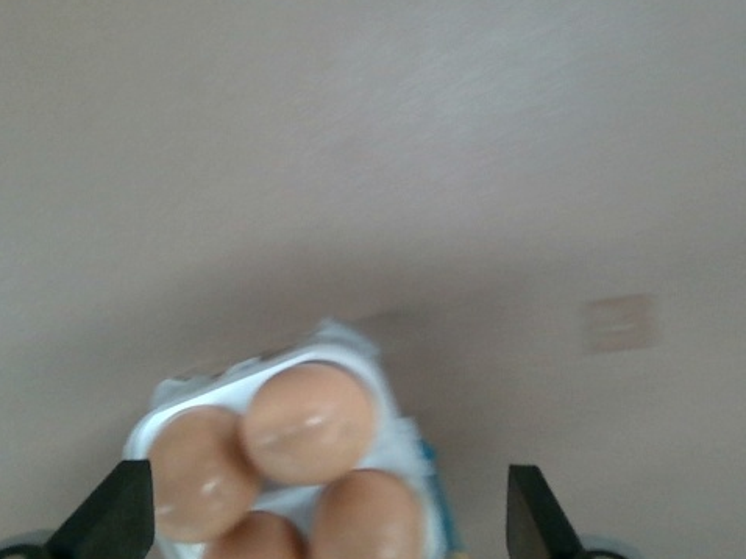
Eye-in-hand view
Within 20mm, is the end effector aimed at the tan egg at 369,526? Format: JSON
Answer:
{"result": false}
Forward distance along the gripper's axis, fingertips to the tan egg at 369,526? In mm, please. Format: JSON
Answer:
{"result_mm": 33}
